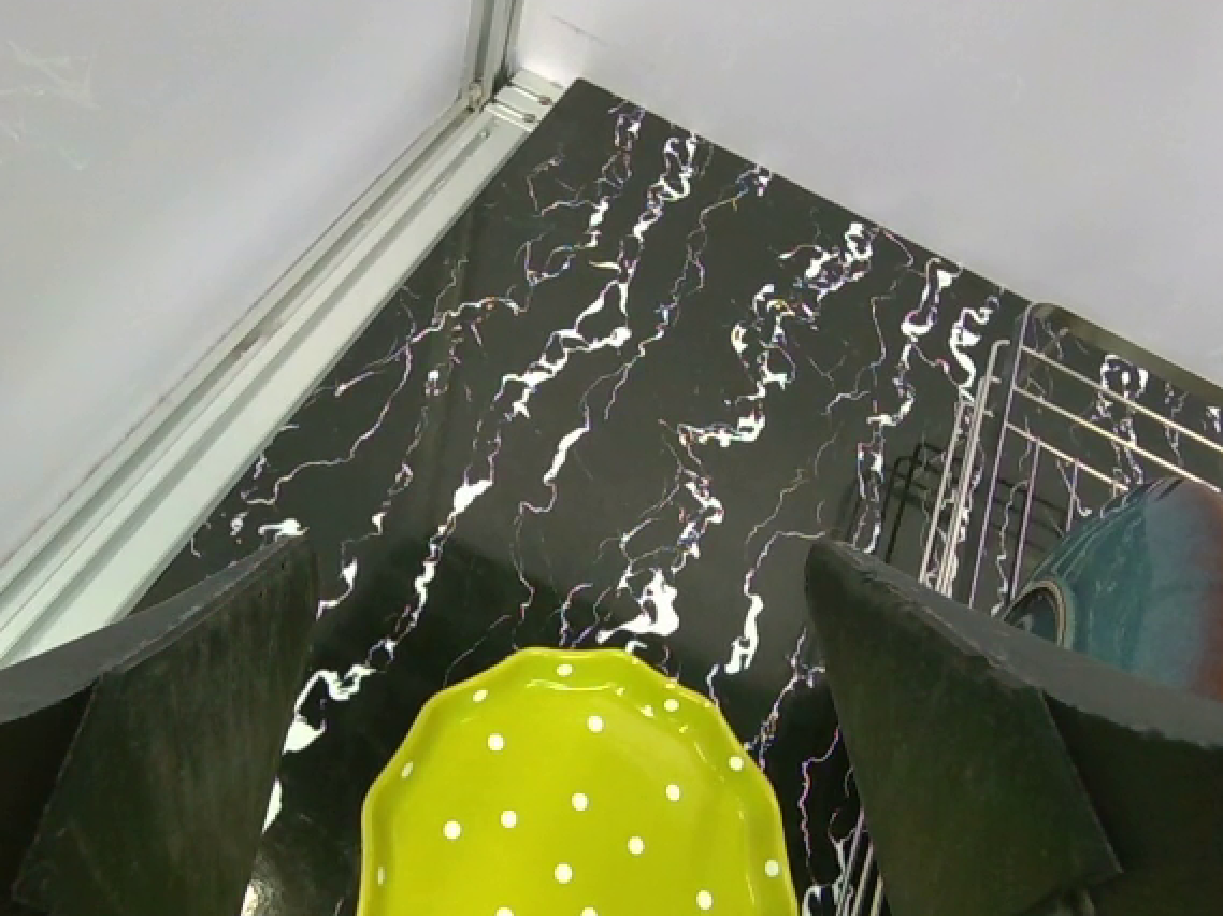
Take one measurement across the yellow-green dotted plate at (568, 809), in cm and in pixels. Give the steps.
True span: about 18.9 cm
Edge pixels: (366, 807), (777, 807)
Span in the image = 777 - 366 = 411 px
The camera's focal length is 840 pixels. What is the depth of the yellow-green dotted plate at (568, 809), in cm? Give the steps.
Distance from the camera = focal length * true span / span in the image = 840 * 18.9 / 411 = 38.6 cm
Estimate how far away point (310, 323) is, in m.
0.53
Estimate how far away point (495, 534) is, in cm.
47.2
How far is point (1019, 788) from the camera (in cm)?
8.1
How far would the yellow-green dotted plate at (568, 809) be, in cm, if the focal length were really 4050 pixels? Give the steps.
Distance from the camera = focal length * true span / span in the image = 4050 * 18.9 / 411 = 186.2 cm
